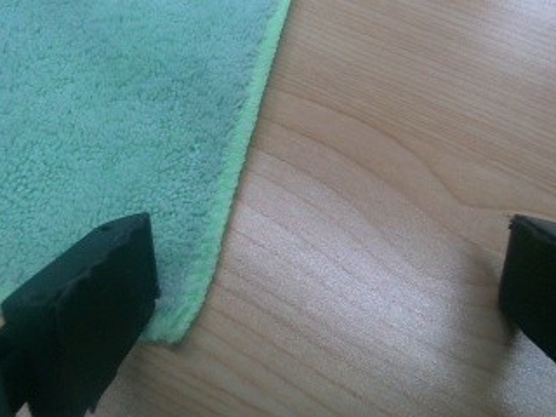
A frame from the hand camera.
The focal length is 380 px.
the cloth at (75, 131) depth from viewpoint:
12.4 centimeters
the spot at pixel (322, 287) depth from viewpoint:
9.9 centimeters
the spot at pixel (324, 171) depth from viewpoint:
11.3 centimeters
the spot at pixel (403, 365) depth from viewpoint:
9.0 centimeters
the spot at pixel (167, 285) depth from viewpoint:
10.1 centimeters
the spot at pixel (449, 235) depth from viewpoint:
10.3 centimeters
